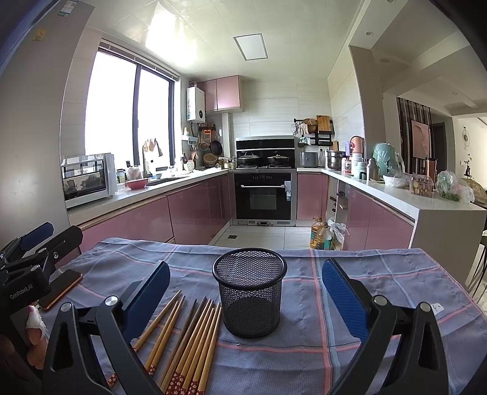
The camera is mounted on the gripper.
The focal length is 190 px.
Q: Tapping the microwave seen at (88,176) on its right edge sends it which way, away from the centre or toward the centre of the image? Return JSON.
A: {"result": "away from the centre"}
Q: Going by the picture, should the microwave seen at (88,176) be shifted left or right to make it more off-centre? Return JSON.
A: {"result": "left"}
